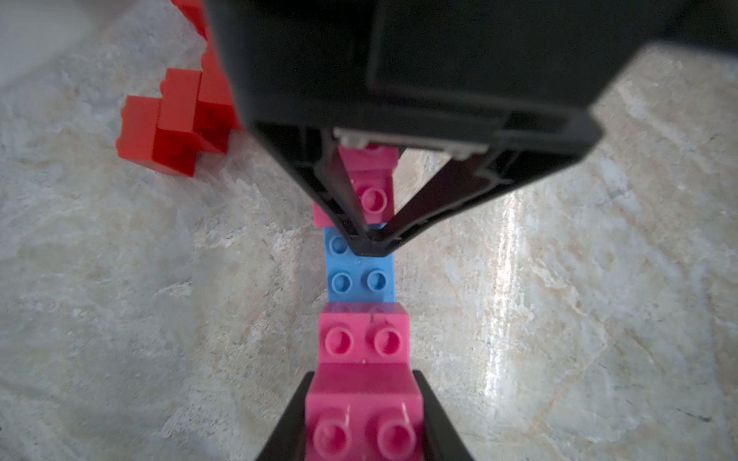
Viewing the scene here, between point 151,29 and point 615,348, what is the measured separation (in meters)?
0.347

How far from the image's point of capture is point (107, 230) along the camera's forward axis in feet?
0.543

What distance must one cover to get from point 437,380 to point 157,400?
17.2cm

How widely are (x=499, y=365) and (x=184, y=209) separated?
21.3 cm

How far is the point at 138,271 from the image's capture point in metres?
0.164

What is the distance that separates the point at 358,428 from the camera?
6.9cm

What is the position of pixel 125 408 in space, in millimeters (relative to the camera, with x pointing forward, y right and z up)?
(160, -148, -101)

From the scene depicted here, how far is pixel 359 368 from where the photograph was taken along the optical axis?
83mm

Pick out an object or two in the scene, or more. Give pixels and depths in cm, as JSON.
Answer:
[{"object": "blue brick", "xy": [359, 275], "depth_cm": 11.2}]

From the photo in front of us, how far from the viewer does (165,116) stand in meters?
0.135

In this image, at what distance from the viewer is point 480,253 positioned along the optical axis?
0.157 meters

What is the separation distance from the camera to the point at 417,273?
0.157 m

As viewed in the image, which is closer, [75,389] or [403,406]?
[403,406]

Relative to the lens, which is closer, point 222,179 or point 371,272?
point 371,272

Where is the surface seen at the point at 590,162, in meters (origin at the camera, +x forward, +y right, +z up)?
(0.157, 0.138, 0.041)

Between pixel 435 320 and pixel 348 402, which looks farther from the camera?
pixel 435 320

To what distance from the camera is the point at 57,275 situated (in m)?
0.165
